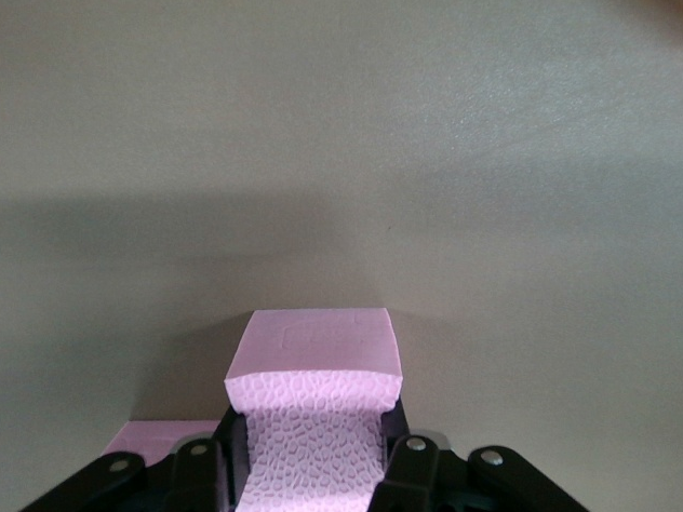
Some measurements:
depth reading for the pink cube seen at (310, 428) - 137mm
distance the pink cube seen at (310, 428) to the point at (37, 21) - 190mm
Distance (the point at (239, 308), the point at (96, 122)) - 99mm
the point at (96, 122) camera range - 176mm
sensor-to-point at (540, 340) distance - 196mm
